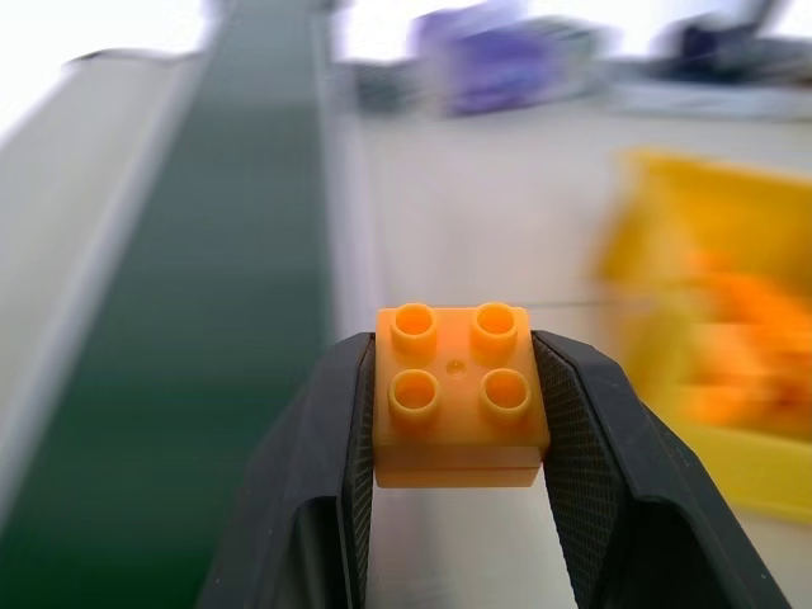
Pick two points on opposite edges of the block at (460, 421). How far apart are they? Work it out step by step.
True size ≈ 3.5 cm
Endpoints: (459, 309), (461, 486)
Size in pixels = √((461 - 459)² + (486 - 309)²) = 177 px
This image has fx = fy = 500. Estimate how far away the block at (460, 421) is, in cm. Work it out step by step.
Distance = focal length × true size / size in pixels = 500 × 3.5 / 177 = 9.9 cm
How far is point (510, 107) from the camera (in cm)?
48.9
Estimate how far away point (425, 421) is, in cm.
8.7
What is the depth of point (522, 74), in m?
0.474
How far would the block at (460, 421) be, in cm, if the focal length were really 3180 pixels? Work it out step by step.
Distance = focal length × true size / size in pixels = 3180 × 3.5 / 177 = 62.9 cm
